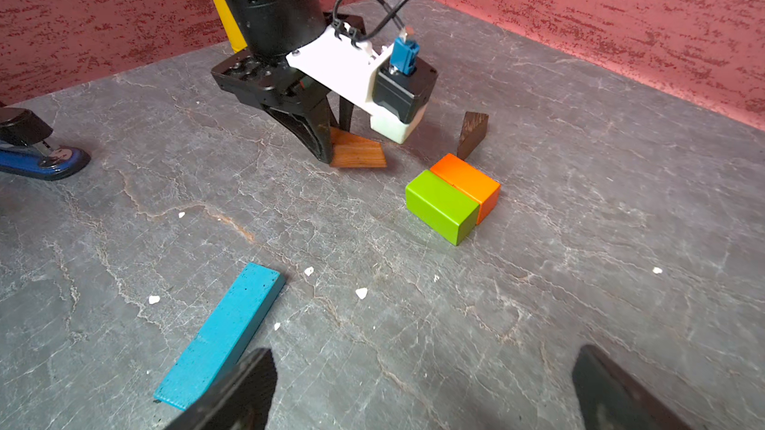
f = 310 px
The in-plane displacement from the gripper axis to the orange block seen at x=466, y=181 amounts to 4 cm to the right and 3 cm down.
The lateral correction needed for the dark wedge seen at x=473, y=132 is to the right.
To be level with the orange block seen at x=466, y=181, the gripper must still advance 19 cm.
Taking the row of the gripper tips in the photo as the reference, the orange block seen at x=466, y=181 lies above it.
